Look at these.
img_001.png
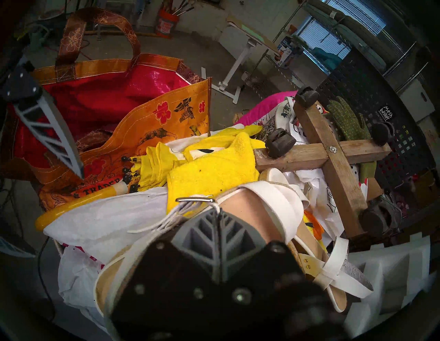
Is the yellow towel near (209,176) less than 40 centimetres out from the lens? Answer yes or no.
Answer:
yes
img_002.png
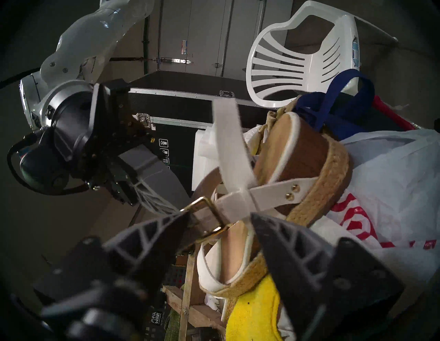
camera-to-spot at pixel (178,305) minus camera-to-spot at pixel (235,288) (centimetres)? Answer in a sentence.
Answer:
Seen from the camera, the spot at pixel (178,305) lies further off than the spot at pixel (235,288) by about 19.9 centimetres.
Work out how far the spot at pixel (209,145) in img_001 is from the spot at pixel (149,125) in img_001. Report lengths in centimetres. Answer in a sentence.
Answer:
In the real scene, the spot at pixel (209,145) in img_001 and the spot at pixel (149,125) in img_001 are separated by 13.2 centimetres, point to point.
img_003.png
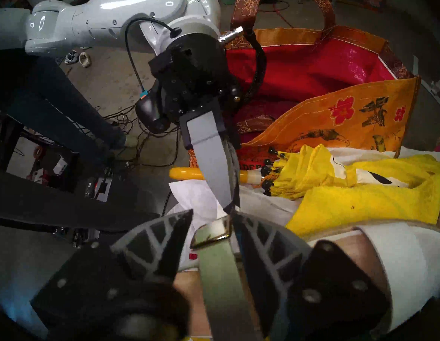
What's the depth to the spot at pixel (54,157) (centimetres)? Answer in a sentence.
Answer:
By my estimate, the spot at pixel (54,157) is 114.0 centimetres from the camera.
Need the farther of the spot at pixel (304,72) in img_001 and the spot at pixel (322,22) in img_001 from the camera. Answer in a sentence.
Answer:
From the camera's viewpoint, the farther of the spot at pixel (304,72) in img_001 and the spot at pixel (322,22) in img_001 is the spot at pixel (304,72) in img_001.
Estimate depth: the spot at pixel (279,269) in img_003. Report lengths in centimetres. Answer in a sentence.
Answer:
By my estimate, the spot at pixel (279,269) in img_003 is 7.0 centimetres from the camera.
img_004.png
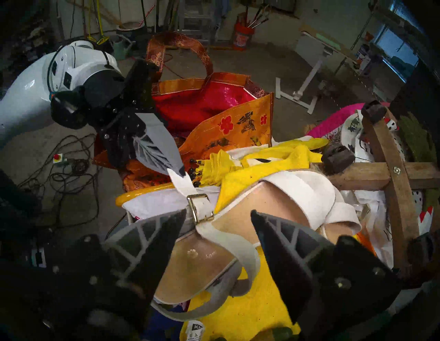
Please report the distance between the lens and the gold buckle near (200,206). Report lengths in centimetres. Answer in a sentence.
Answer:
The gold buckle near (200,206) is at a depth of 15.6 centimetres.
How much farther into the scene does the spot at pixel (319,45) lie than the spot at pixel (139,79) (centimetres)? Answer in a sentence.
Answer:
Behind the spot at pixel (139,79), at a greater camera distance, sits the spot at pixel (319,45), by 217.2 centimetres.
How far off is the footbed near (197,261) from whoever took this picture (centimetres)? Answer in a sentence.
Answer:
From the lens, the footbed near (197,261) is about 16.2 centimetres away.
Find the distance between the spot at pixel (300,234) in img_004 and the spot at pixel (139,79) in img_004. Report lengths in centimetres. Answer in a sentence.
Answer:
The spot at pixel (139,79) in img_004 lies at a distance from the spot at pixel (300,234) in img_004 of about 19.6 centimetres.
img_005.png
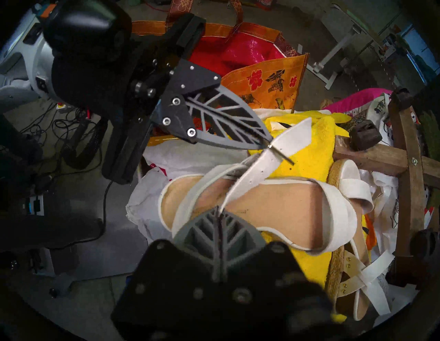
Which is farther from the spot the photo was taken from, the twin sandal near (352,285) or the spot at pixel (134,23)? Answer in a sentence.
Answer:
Between the twin sandal near (352,285) and the spot at pixel (134,23), the more distant from the lens is the spot at pixel (134,23).
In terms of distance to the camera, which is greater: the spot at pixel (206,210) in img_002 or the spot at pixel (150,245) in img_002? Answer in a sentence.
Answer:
Of the spot at pixel (206,210) in img_002 and the spot at pixel (150,245) in img_002, the more remote from the camera is the spot at pixel (206,210) in img_002.
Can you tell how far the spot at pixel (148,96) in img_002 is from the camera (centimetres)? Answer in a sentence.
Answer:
The camera is separated from the spot at pixel (148,96) in img_002 by 107.5 centimetres.
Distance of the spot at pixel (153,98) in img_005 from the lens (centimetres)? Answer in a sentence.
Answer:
The spot at pixel (153,98) in img_005 lies at roughly 10.5 centimetres from the camera.
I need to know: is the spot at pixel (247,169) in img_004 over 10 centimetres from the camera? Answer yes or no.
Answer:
yes
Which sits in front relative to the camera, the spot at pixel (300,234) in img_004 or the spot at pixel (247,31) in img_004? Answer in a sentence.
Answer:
Out of the spot at pixel (300,234) in img_004 and the spot at pixel (247,31) in img_004, closest to the camera is the spot at pixel (300,234) in img_004.
